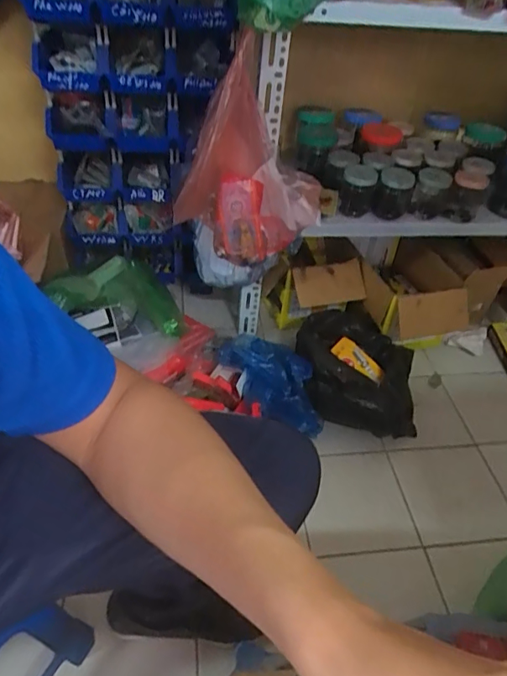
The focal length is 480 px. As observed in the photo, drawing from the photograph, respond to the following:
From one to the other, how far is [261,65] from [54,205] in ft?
2.298

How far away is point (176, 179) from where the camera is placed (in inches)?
43.34

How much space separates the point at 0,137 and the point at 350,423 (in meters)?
1.019

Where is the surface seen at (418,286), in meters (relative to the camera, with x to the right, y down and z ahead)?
(0.401, -0.125, 1.173)

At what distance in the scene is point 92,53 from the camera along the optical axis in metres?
0.934

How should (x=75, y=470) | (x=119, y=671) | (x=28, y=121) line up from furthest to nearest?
(x=28, y=121)
(x=119, y=671)
(x=75, y=470)

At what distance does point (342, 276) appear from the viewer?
1.095 meters

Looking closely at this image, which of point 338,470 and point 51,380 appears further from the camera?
point 338,470

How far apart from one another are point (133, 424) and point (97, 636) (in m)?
0.549

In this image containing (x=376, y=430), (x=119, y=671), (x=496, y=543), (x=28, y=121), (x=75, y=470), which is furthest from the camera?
(x=28, y=121)

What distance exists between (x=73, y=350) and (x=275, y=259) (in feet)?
2.197

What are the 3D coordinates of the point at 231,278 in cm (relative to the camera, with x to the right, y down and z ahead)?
(-4.6, -12.5, 100.9)

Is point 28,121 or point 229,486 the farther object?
point 28,121

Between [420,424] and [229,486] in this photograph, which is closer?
[229,486]

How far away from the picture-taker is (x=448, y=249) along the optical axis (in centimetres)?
113.6

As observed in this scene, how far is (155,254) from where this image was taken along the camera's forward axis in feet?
4.230

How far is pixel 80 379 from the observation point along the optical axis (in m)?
0.305

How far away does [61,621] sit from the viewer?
639mm

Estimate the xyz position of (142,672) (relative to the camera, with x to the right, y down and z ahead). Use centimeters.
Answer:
(-15.6, 46.9, 67.7)

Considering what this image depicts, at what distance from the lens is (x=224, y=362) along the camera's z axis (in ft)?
3.284

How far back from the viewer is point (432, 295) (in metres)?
1.012

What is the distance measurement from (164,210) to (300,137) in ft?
1.143

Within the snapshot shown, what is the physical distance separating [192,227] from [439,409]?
0.669 meters
